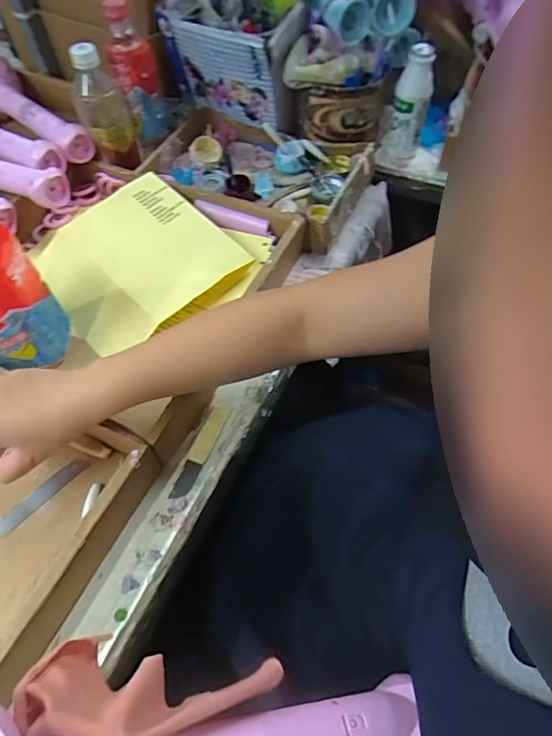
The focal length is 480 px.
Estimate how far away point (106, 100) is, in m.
0.616
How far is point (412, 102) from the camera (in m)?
0.677
